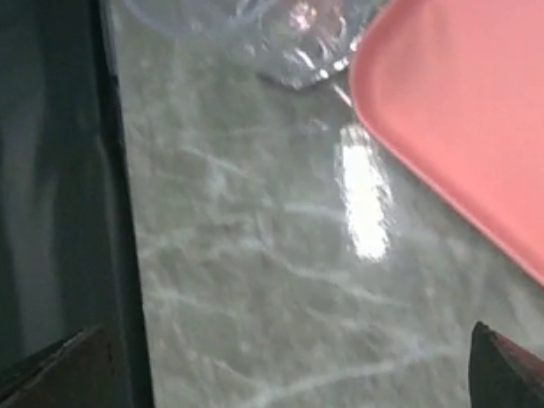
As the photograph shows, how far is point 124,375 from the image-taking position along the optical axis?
13.45 inches

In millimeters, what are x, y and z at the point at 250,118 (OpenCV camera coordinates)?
(-10, -40, 334)

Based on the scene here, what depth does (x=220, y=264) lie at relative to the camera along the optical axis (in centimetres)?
33.0

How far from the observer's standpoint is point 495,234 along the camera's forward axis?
27.6cm

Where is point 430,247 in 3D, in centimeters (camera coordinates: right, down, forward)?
(6.7, 1.8, 29.0)

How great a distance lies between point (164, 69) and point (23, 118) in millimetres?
88

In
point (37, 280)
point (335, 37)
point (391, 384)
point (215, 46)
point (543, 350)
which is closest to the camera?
point (543, 350)

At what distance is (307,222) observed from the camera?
31.5 centimetres

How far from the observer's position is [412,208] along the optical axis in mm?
296

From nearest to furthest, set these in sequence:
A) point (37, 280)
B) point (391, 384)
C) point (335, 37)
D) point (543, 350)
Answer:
point (543, 350) < point (391, 384) < point (335, 37) < point (37, 280)

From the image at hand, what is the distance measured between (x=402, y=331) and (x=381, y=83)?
0.356ft

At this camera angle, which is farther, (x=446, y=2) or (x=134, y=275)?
(x=134, y=275)

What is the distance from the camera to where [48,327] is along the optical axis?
0.36 meters

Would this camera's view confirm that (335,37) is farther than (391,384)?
Yes

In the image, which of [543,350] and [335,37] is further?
[335,37]

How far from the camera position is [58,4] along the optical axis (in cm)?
38.7

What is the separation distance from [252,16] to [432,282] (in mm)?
154

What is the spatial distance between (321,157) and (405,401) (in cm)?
11.4

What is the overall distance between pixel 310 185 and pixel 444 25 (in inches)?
3.54

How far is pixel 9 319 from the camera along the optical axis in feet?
1.23

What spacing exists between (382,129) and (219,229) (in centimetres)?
9.1

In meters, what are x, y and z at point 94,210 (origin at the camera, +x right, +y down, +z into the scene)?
(-0.091, 0.004, 0.361)

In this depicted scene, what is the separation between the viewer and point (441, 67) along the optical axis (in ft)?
0.97
